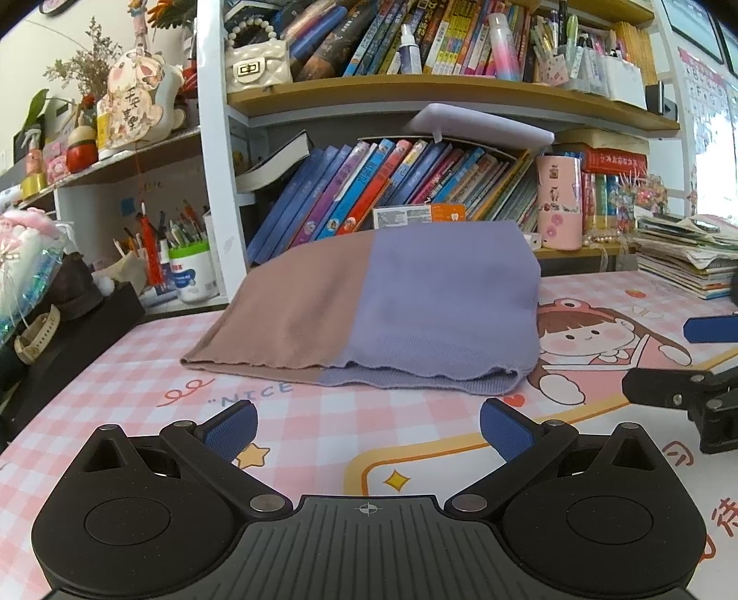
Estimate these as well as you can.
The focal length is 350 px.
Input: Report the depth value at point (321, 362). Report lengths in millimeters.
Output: 308 mm.
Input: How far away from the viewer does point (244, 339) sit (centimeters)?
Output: 35.9 cm.
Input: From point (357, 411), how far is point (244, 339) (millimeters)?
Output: 177 mm.
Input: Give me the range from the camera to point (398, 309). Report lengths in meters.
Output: 0.369 m.
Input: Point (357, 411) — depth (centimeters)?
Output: 24.6 cm.
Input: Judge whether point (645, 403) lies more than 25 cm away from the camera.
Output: No.
